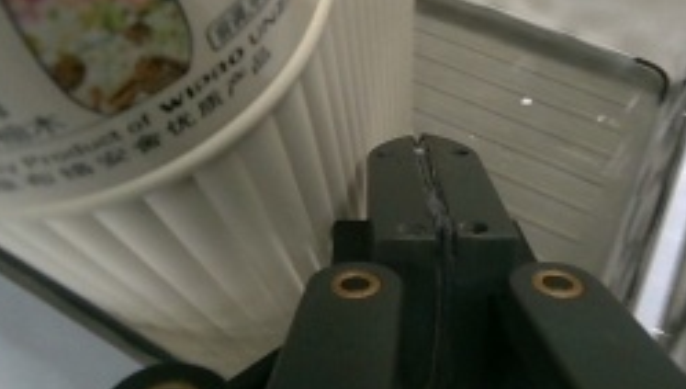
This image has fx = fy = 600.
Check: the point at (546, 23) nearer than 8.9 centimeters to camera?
no
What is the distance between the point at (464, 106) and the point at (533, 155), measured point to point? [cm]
2.7 centimeters
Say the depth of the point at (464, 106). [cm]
19.1 centimeters
